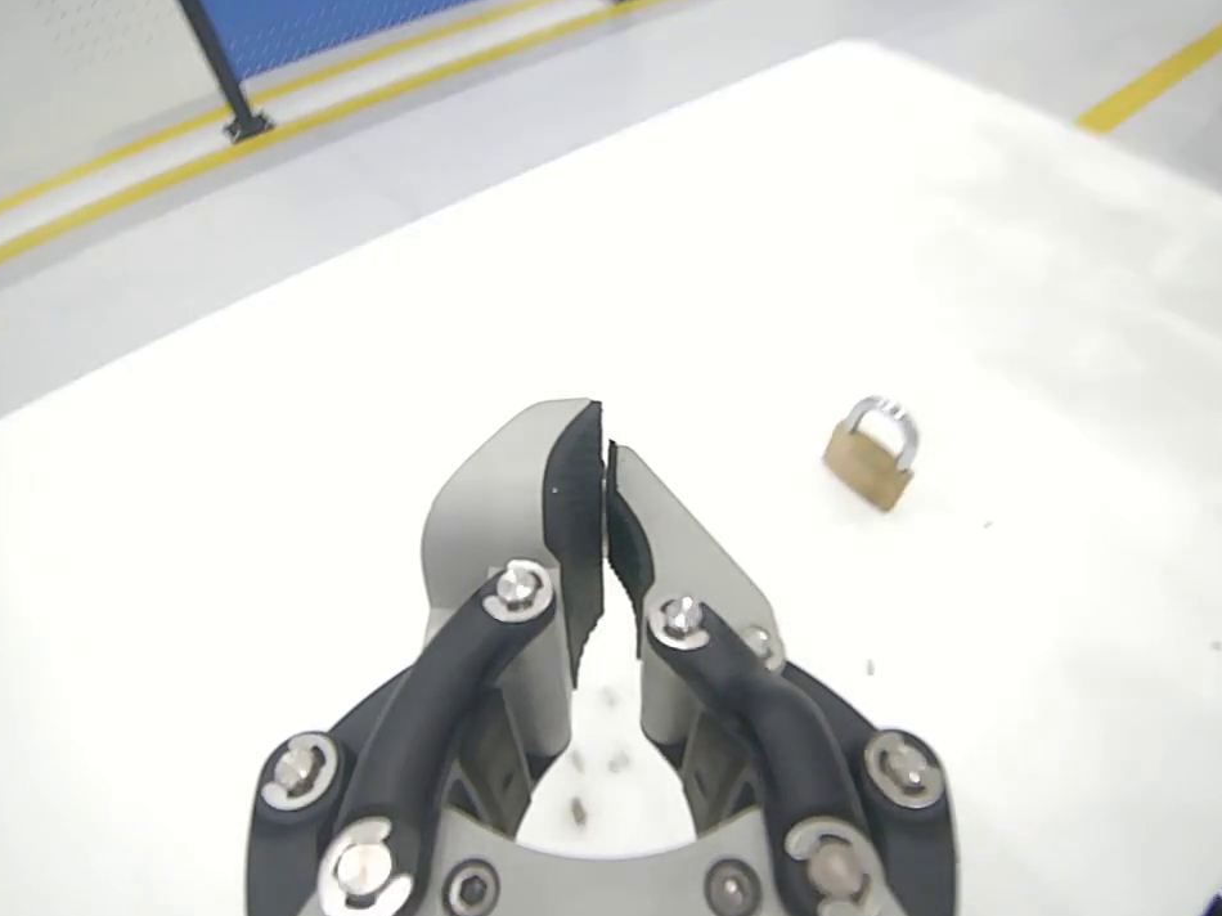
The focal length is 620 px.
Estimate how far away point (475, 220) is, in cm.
47.7
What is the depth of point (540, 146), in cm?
167.2
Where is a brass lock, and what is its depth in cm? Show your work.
Location: (872, 456)
Edges: (840, 421), (913, 474)
Apparent size = √((913 - 840)² + (474 - 421)²) = 90 px
True size ≈ 4.3 cm
Distance from the camera = focal length × true size / apparent size = 620 × 4.3 / 90 = 29.6 cm
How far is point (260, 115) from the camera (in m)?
1.76
